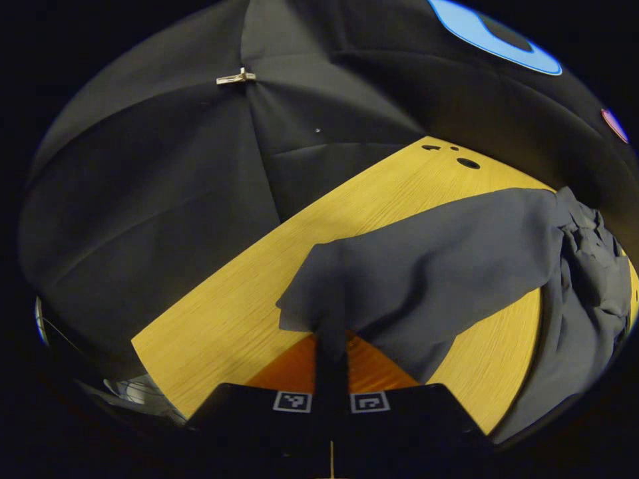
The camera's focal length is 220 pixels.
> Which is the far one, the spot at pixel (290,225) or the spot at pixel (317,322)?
the spot at pixel (290,225)
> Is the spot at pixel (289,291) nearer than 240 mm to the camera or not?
yes
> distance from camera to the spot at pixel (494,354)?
103 mm
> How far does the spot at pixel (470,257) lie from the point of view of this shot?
174 mm
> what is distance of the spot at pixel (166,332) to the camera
151 mm
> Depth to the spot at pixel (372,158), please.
552 mm
